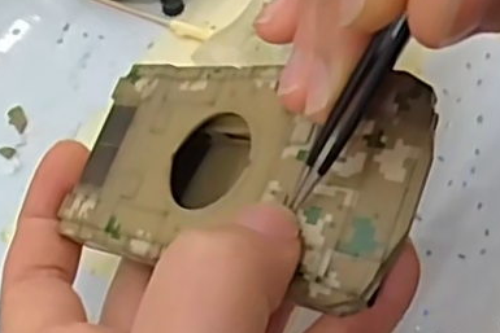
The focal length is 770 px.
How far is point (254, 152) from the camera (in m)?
0.164
